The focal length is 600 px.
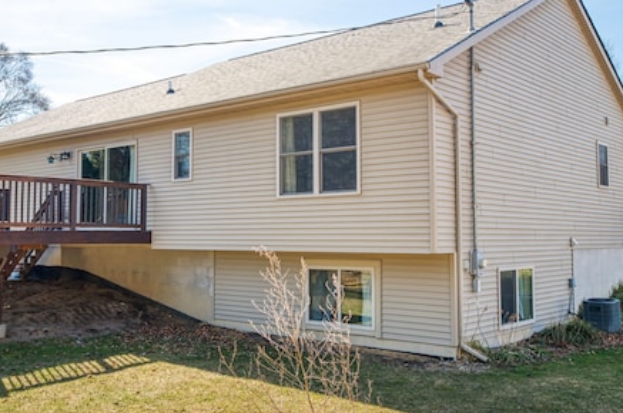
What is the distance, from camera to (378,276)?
9.51 metres

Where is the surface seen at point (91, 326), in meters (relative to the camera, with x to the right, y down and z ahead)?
(-4.04, 2.22, 10.95)

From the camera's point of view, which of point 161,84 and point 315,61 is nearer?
point 315,61

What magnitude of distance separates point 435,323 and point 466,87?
3.66m

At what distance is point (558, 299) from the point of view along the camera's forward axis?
11453 millimetres

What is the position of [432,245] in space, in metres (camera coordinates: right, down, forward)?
(1.67, 0.54, 8.31)

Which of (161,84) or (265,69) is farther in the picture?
(161,84)

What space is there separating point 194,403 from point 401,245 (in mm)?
3600

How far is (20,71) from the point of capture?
39.2 meters

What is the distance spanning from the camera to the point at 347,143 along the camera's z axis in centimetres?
923

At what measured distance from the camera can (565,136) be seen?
1215 cm

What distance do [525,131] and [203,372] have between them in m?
6.92

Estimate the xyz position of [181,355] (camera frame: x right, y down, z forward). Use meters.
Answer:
(-2.03, 2.33, 9.36)

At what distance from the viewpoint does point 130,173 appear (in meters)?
12.5

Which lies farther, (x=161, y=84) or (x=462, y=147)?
(x=161, y=84)

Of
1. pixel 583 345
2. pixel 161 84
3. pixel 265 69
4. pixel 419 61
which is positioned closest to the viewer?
pixel 419 61

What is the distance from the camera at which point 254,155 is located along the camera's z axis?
10.2 metres

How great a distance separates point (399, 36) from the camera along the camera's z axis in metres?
10.8

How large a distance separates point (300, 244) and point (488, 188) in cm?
312

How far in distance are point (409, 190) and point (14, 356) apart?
6.39m

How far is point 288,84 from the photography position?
949 cm

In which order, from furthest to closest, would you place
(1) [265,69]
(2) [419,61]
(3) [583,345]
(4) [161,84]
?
(4) [161,84], (1) [265,69], (3) [583,345], (2) [419,61]

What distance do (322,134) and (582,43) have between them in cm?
710
